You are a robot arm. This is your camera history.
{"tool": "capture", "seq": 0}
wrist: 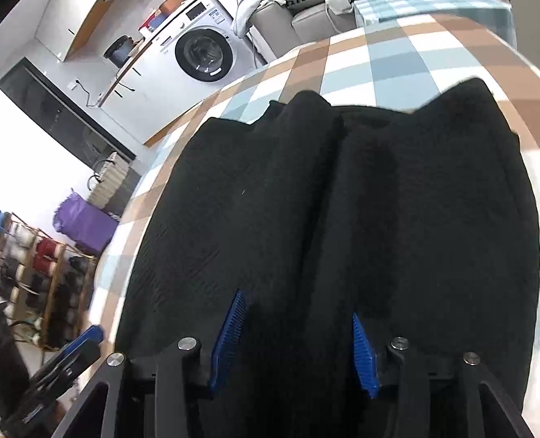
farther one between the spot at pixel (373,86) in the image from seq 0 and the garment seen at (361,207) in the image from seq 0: the spot at pixel (373,86) in the image from seq 0
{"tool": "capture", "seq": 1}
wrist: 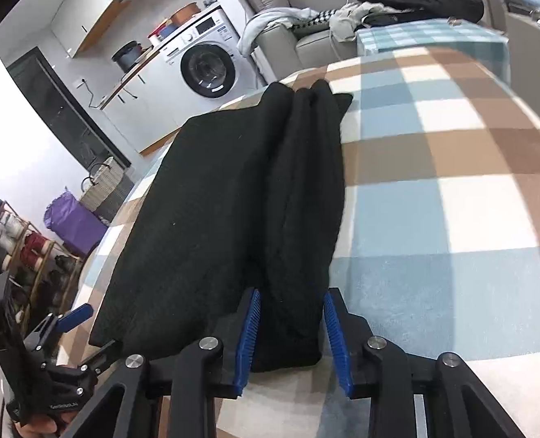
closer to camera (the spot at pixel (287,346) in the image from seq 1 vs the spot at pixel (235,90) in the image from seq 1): the spot at pixel (287,346) in the image from seq 1
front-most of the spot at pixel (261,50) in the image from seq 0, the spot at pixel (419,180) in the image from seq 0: the spot at pixel (419,180) in the image from seq 0
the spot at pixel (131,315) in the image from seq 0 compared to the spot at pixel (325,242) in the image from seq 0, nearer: the spot at pixel (325,242) in the image from seq 0
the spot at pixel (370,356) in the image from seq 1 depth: 6.6 cm
